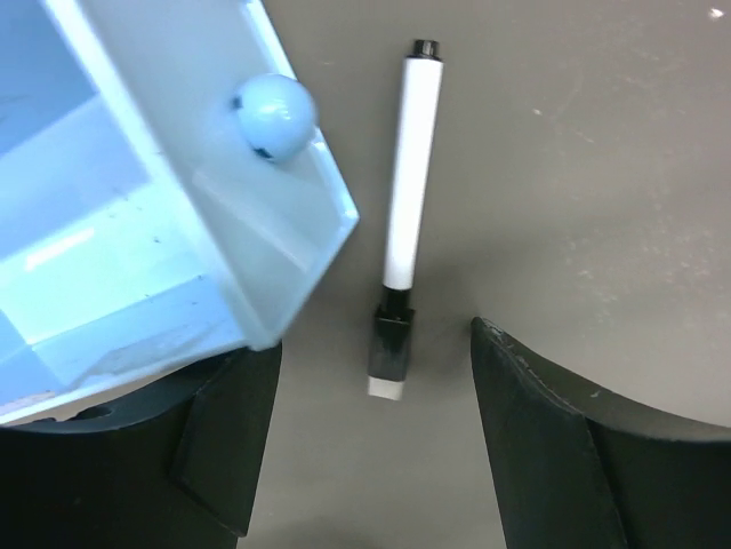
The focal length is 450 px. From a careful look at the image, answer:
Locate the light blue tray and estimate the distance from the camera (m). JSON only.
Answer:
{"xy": [138, 263], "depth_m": 0.167}

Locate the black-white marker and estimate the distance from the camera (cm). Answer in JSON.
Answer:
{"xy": [406, 183], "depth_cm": 13.1}

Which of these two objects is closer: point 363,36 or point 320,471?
point 363,36

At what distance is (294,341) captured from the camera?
0.168m

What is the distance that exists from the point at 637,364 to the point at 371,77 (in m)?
0.123

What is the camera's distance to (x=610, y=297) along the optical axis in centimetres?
13.8

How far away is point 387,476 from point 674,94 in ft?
0.534

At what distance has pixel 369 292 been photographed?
15.5 cm

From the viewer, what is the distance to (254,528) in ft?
0.690

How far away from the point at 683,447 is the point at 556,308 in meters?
0.103

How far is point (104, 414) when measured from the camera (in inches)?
2.98

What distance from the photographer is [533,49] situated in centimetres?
11.9

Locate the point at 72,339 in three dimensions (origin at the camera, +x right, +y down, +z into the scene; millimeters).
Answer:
(-120, 26, 178)

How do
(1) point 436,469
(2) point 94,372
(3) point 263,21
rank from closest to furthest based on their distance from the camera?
(2) point 94,372 → (3) point 263,21 → (1) point 436,469

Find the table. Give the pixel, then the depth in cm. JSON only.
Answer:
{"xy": [617, 173], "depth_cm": 12.6}

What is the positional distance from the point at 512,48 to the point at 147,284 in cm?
14.8

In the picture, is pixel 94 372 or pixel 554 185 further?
pixel 554 185

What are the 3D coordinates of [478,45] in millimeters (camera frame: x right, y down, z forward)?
(29, -63, 122)

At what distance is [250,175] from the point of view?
0.092m

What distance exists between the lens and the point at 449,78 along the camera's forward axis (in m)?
0.126
